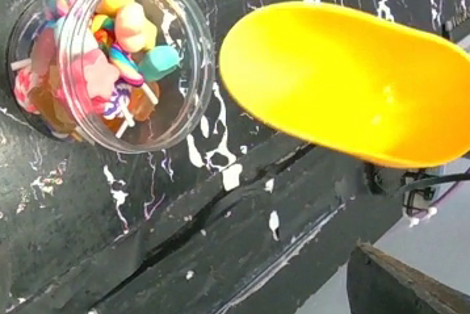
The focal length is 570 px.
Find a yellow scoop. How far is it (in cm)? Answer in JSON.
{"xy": [348, 79], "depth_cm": 25.4}
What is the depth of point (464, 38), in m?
0.63
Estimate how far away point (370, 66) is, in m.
0.26
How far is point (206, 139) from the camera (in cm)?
37.8
